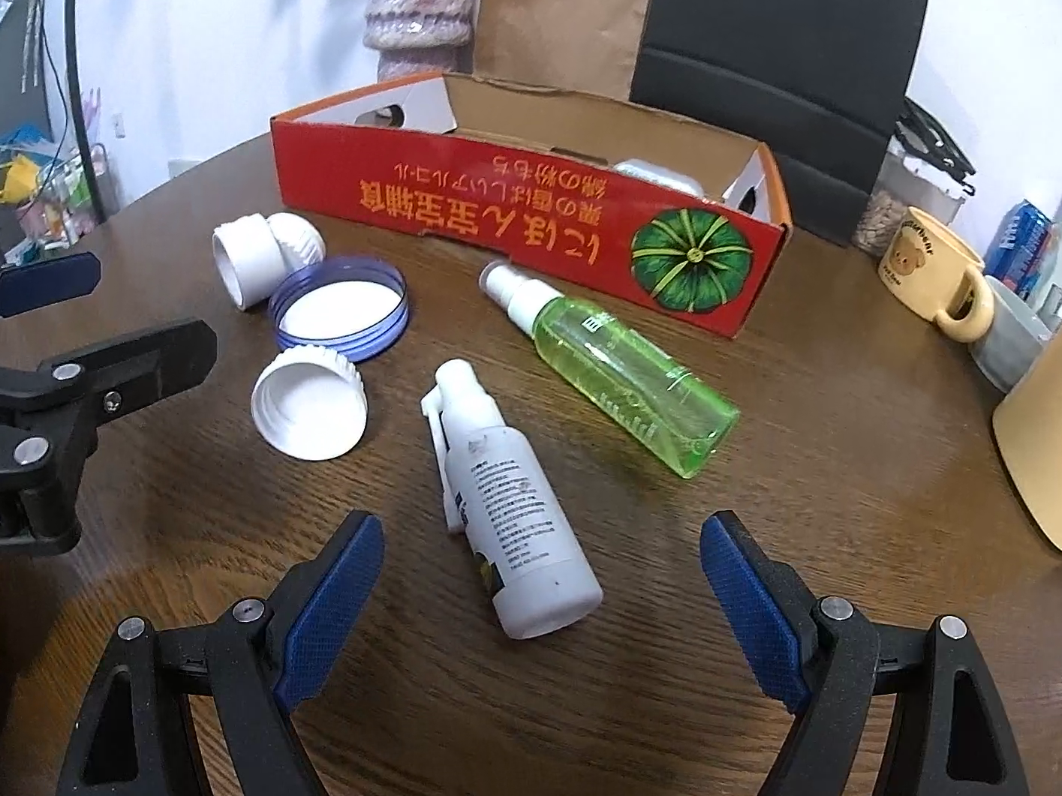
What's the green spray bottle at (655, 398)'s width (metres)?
approx. 0.030 metres
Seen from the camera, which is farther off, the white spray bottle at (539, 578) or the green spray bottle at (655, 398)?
the green spray bottle
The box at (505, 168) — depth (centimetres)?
approx. 21.0 centimetres
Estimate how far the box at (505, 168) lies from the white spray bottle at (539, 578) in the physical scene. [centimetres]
approx. 18.8 centimetres
